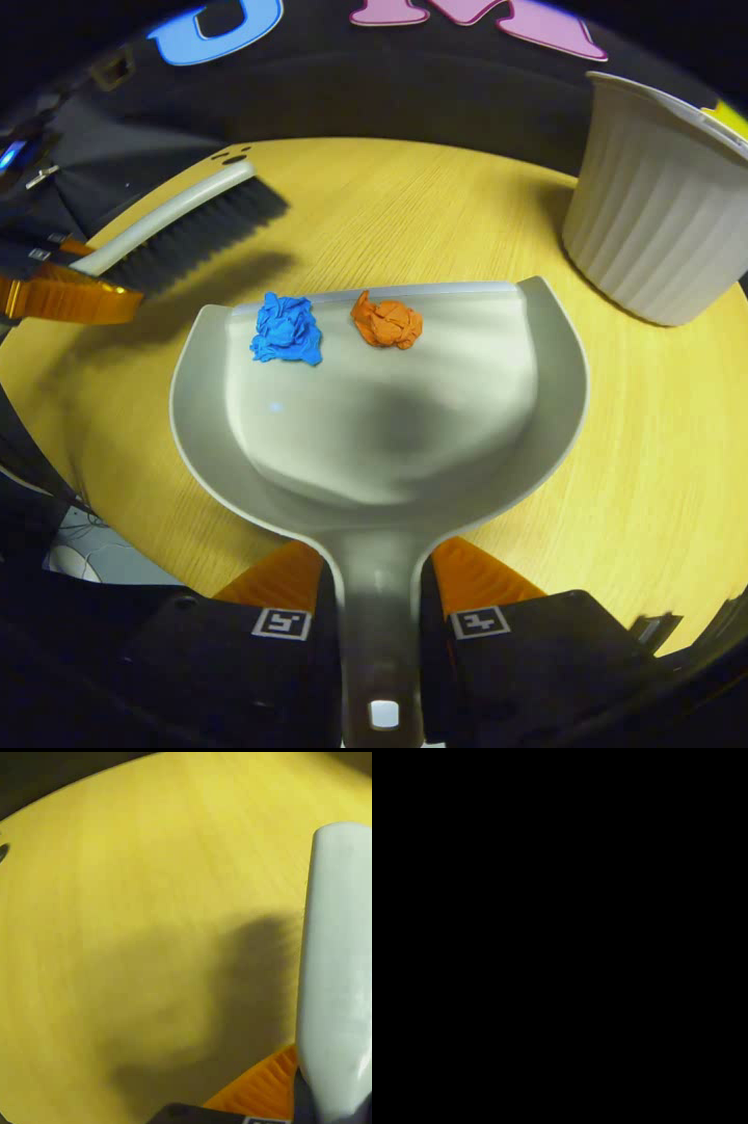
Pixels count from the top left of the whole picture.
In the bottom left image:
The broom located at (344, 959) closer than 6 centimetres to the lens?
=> no
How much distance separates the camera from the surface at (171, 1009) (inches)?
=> roughly 10.7 inches
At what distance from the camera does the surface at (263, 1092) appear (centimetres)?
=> roughly 9.9 centimetres
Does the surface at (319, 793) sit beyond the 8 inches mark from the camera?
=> yes
